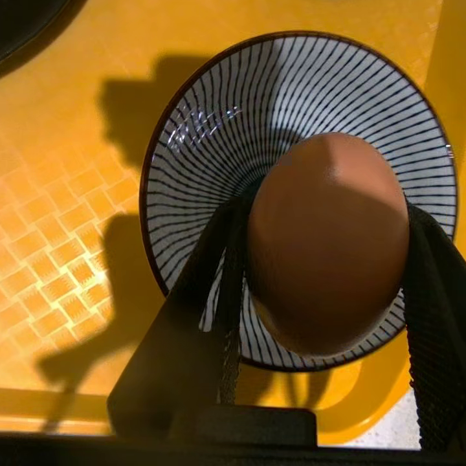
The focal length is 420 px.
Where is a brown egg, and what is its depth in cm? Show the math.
Pixel: (329, 214)
Edge pixels: (248, 244), (408, 244)
Apparent span = 408 - 248 = 160 px
Physical span ~ 4.2 cm
Depth = focal length * physical span / apparent span = 420 * 4.2 / 160 = 11.0 cm
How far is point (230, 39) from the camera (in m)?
0.19
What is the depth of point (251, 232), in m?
0.11
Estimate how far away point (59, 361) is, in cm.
17.3
